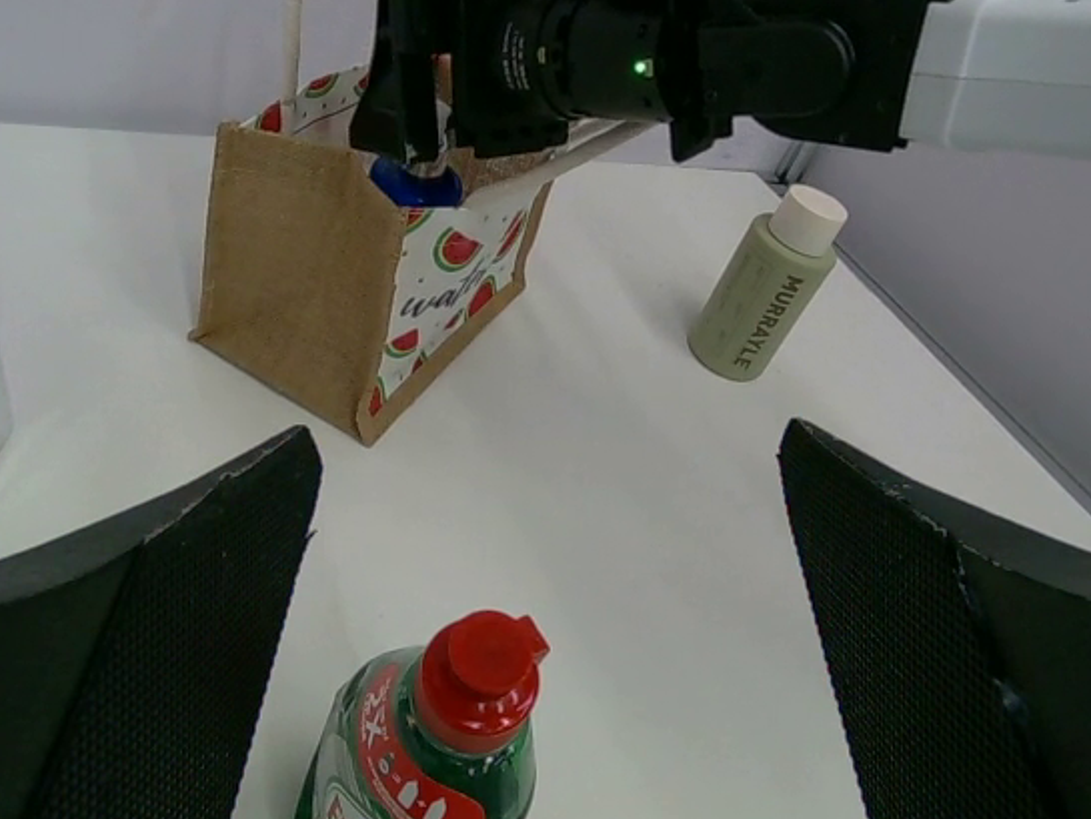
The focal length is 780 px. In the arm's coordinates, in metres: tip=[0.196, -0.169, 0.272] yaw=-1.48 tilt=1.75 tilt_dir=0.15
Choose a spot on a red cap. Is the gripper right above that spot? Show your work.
Red cap: at (477, 675)
Where the gripper would land: (468, 624)
Gap right in the image ≈ 0.004 m
Gap up in the image ≈ -0.012 m
Image right, in the arm's axes = (cos(yaw), sin(yaw)) = (cos(-1.48), sin(-1.48)) = (0.091, -0.996)
Image up, in the arm's axes = (-sin(yaw), cos(yaw)) = (0.996, 0.091)
Move = gap right × image right + gap up × image up = 0.004 × (0.091, -0.996) + (-0.012) × (0.996, 0.091) = (-0.012, -0.005) m
New position = tip + move = (0.196, -0.169) + (-0.012, -0.005) = (0.184, -0.174) m
Distance to move = √((-0.012)² + (-0.005)²) = 0.013 m
Lined up (within 0.02 m)? 0.013 < 0.02, so yes
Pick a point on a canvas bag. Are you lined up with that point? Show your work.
Canvas bag: at (343, 295)
Where the gripper would land: (468, 624)
Gap right in the image ≈ -0.068 m
Gap up in the image ≈ 0.250 m
Image right, in the arm's axes = (cos(yaw), sin(yaw)) = (cos(-1.48), sin(-1.48)) = (0.091, -0.996)
Image up, in the arm's axes = (-sin(yaw), cos(yaw)) = (0.996, 0.091)
Move = gap right × image right + gap up × image up = -0.068 × (0.091, -0.996) + 0.250 × (0.996, 0.091) = (0.243, 0.090) m
New position = tip + move = (0.196, -0.169) + (0.243, 0.090) = (0.439, -0.079) m
Distance to move = √(0.243² + 0.090²) = 0.259 m
Lined up (within 0.02 m)? 0.259 ≥ 0.02, so no
